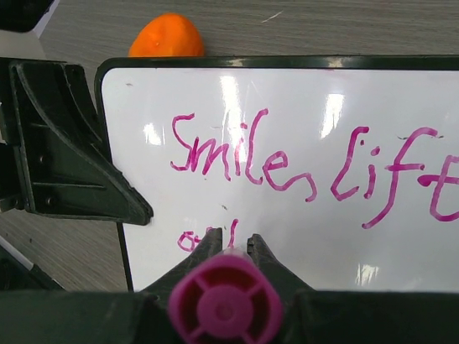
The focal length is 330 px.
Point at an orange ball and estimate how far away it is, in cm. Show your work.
Location: (170, 35)
Edges: (138, 35), (200, 35)
Apparent size = 200 − 138 = 62 px
Physical size ≈ 6.8 cm
Depth = focal length × physical size ÷ apparent size = 330 × 6.8 ÷ 62 = 36.2 cm
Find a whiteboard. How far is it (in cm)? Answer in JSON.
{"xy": [367, 174], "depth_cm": 15.0}
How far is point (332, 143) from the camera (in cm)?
15.3
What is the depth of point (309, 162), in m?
0.161
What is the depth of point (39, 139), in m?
0.213
